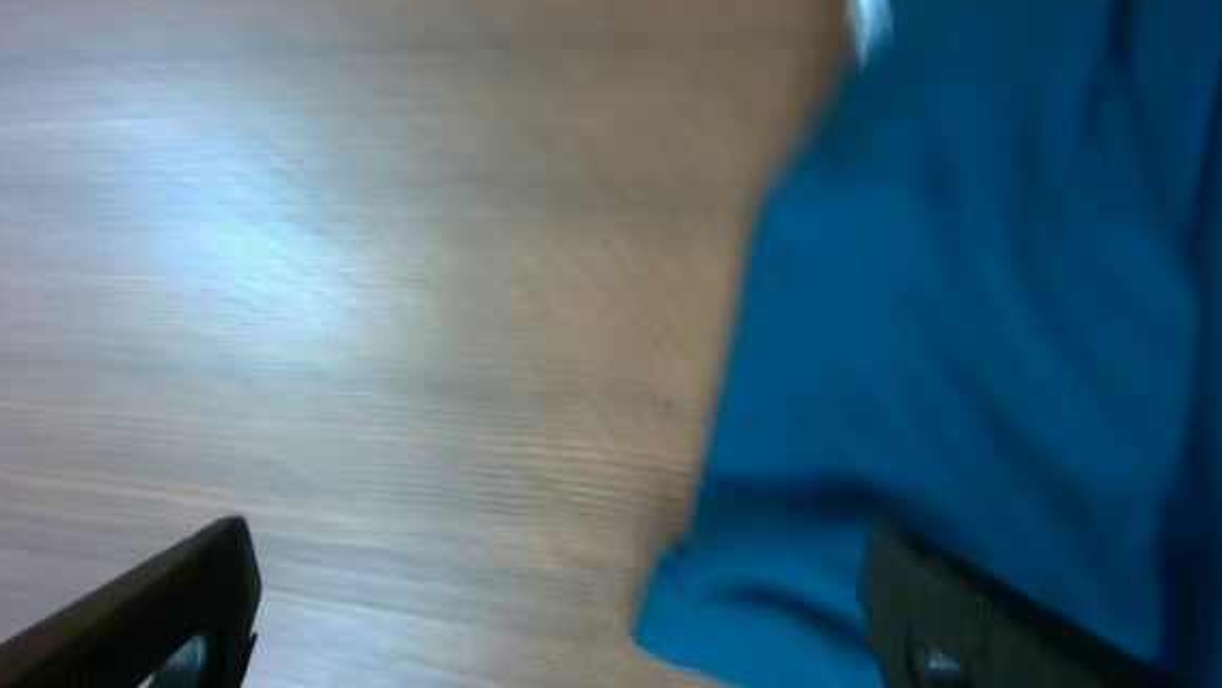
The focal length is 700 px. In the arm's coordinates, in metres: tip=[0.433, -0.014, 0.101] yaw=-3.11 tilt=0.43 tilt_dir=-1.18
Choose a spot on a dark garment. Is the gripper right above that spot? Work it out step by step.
Dark garment: pixel (998, 376)
Where the gripper would land: (635, 403)
Error right in the image ≈ 0.097 m
Error up in the image ≈ 0.012 m
Image right, in the arm's axes = (cos(yaw), sin(yaw)) = (cos(-3.11), sin(-3.11)) = (-1.000, -0.032)
Image up, in the arm's axes = (-sin(yaw), cos(yaw)) = (0.032, -1.000)
Move = error right * image right + error up * image up = 0.097 * (-1.000, -0.032) + 0.012 * (0.032, -1.000) = (-0.097, -0.015) m
Goal = tip + move = (0.433, -0.014) + (-0.097, -0.015) = (0.336, -0.029) m
Length of the move = sqrt((-0.097)^2 + (-0.015)^2) = 0.098 m
Lined up (within 0.02 m)? 0.098 >= 0.02, so no
